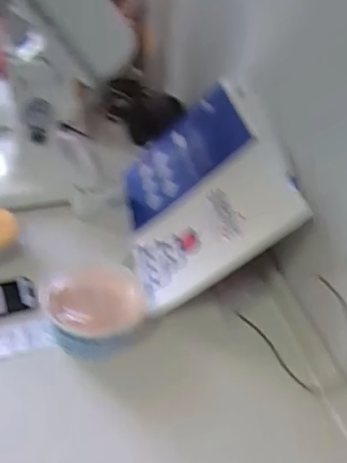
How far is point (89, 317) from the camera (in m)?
0.825
